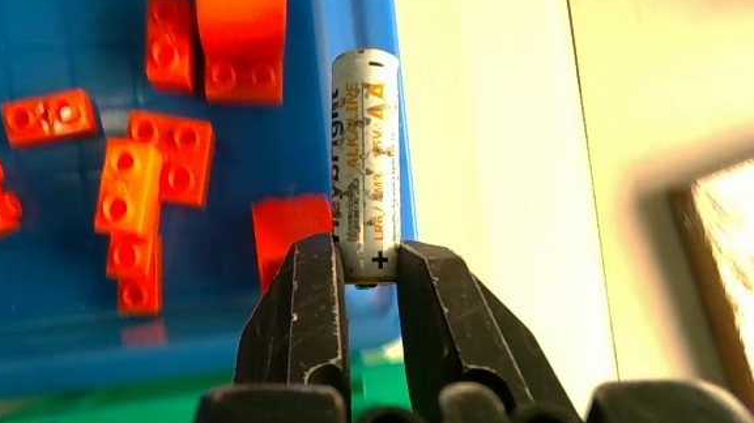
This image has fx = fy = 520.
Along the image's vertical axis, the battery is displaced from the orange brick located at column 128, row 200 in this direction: up.
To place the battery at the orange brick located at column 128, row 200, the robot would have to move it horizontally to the left in the image.
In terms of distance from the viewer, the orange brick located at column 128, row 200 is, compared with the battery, farther.
